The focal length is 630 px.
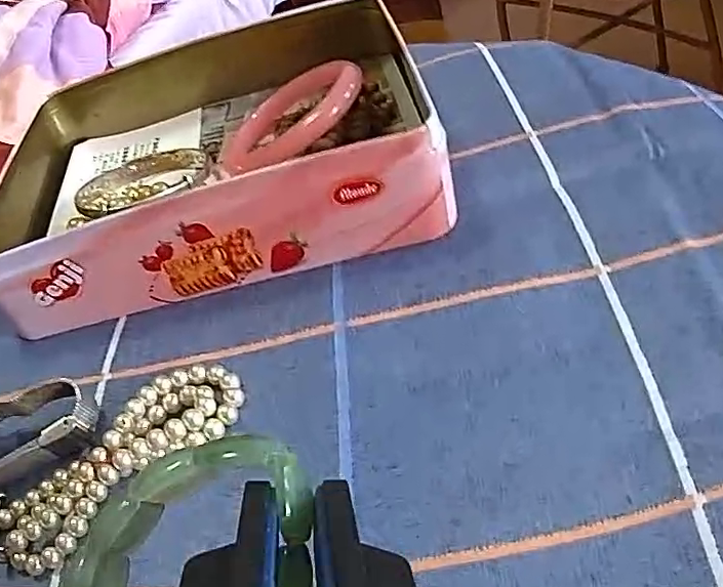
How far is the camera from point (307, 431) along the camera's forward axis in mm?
184

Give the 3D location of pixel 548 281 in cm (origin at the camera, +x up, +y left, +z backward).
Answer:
(0.5, -6.3, -20.5)

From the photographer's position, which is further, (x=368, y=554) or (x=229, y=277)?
(x=229, y=277)

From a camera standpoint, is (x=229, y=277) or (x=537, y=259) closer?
(x=537, y=259)

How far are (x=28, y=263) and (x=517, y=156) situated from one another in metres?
0.203

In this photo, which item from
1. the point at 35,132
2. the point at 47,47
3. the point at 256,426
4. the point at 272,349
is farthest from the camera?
the point at 47,47

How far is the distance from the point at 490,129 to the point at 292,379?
0.152 m

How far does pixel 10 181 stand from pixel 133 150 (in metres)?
0.080

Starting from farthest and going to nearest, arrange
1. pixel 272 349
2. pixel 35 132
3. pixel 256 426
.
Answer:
pixel 35 132 → pixel 272 349 → pixel 256 426

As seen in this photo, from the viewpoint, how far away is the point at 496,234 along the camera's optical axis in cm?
22.7

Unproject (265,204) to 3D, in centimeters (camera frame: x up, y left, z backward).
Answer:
(3.1, 3.3, -21.6)

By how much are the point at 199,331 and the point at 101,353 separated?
0.043 metres

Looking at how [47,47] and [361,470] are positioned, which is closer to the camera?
[361,470]

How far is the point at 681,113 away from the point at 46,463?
293 millimetres

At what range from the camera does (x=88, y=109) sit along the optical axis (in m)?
0.327

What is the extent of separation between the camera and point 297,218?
0.727ft

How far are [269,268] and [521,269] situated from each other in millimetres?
92

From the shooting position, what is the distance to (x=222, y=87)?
0.335 meters

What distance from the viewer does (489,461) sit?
163 millimetres

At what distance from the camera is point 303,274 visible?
23.6 cm

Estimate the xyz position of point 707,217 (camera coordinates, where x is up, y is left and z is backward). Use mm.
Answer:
(29, -127, -206)

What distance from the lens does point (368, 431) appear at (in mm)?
179

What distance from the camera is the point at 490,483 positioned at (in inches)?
6.24
